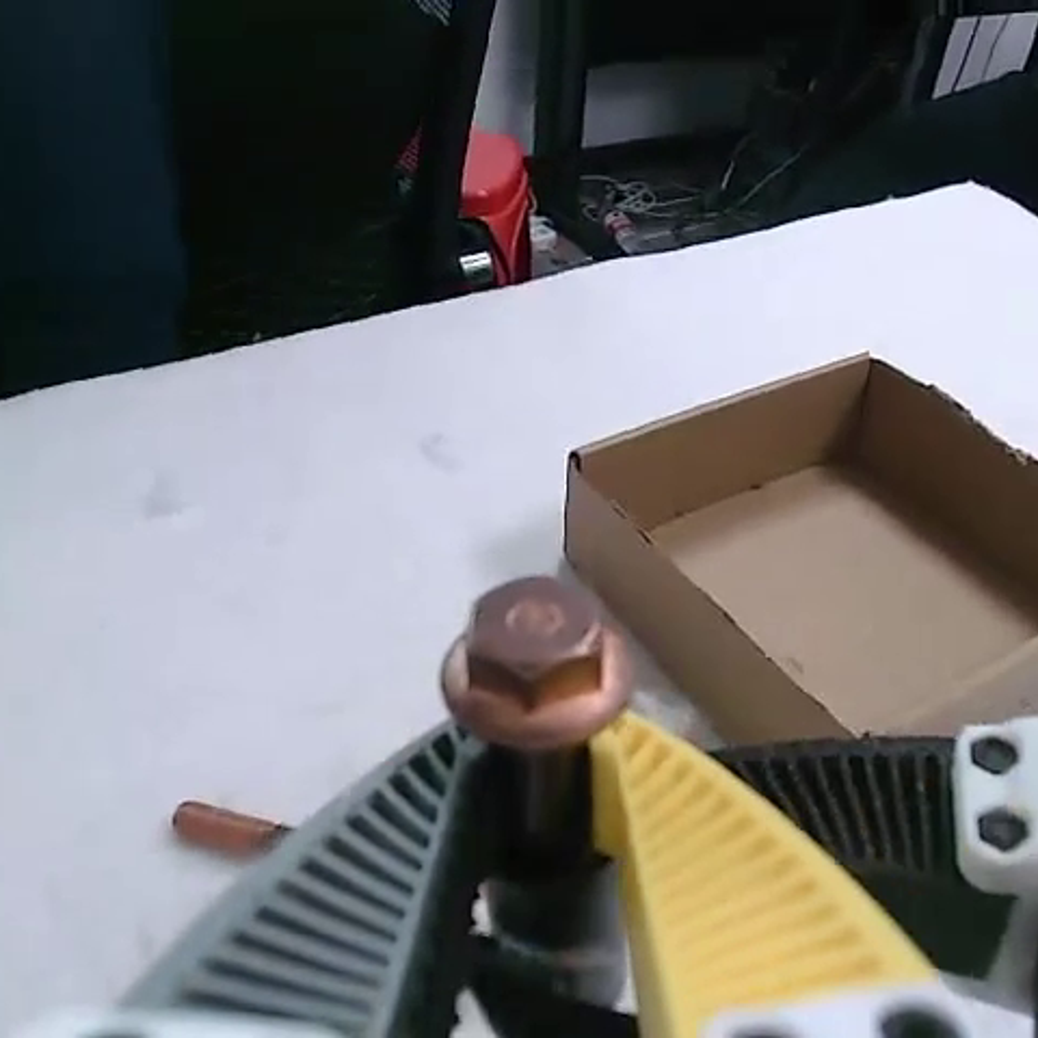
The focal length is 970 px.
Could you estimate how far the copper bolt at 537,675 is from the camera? Approximately 10.2 centimeters.
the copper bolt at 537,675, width Approximately 1.9 centimeters.
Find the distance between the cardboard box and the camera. Approximately 37.3 centimeters.
